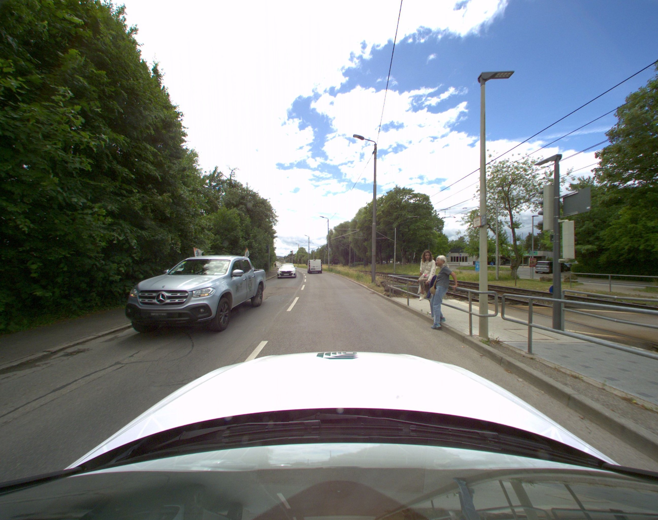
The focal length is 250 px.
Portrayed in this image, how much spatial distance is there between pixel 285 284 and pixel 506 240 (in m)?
21.7

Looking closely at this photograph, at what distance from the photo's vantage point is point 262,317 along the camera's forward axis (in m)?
6.93

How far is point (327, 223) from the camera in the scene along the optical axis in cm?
4001

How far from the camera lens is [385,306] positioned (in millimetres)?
8270

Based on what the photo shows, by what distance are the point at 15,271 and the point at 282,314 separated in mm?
5799

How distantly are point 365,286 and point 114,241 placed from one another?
10598 mm

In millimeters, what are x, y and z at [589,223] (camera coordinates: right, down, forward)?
(33311, -4571, 32052)

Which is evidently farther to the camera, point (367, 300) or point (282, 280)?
point (282, 280)

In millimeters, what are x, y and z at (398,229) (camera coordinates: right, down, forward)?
(12575, -5452, 47550)

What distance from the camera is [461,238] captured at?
27.9 meters

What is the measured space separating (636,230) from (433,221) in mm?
26251

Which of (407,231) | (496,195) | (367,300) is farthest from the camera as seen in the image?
(407,231)

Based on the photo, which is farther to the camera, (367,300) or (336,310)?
(367,300)

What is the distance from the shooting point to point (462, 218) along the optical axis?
2779cm

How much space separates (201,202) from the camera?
424 inches

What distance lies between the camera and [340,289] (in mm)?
13191

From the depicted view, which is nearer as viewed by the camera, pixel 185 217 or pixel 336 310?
pixel 336 310

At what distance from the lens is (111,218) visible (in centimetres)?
726

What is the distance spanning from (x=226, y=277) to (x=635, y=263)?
125 feet

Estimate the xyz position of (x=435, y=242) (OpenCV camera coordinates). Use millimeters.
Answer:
(26696, -4116, 64350)

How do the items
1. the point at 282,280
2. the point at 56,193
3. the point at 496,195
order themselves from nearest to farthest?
the point at 56,193 → the point at 282,280 → the point at 496,195

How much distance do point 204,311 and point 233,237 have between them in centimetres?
1676

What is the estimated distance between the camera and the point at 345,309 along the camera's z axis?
7.98 metres
